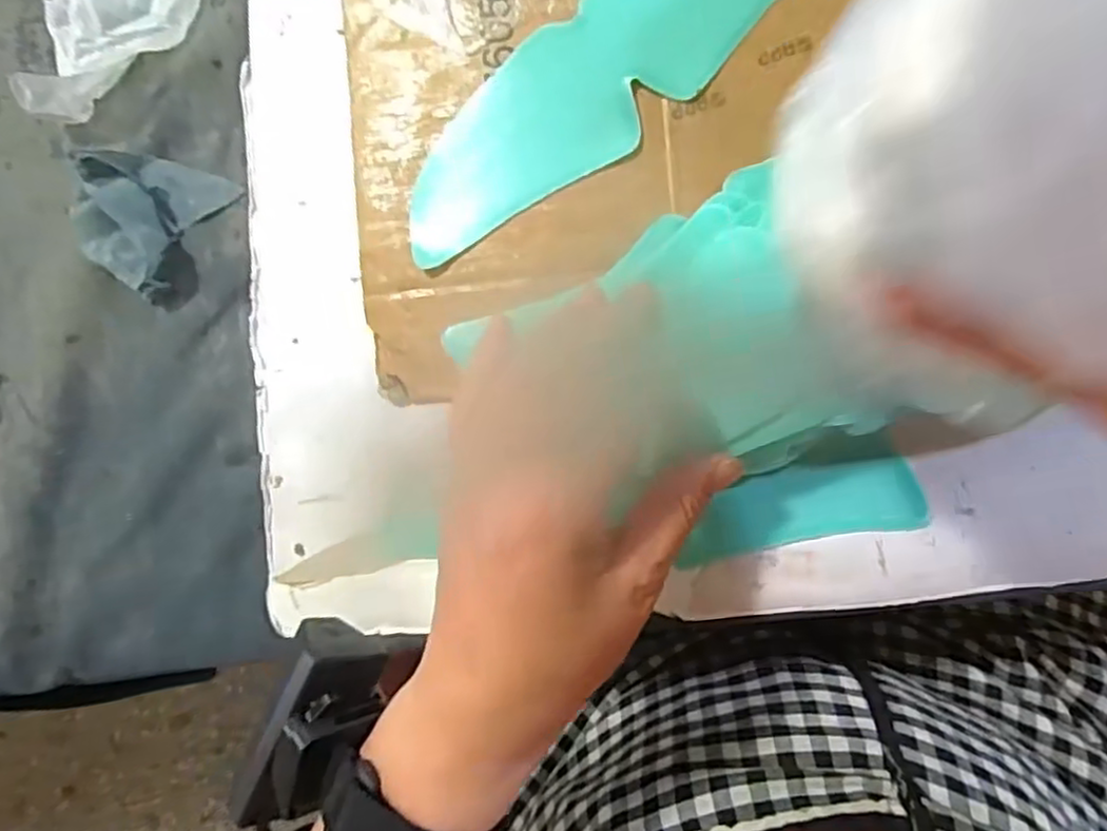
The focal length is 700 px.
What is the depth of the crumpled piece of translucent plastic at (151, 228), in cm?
32.2
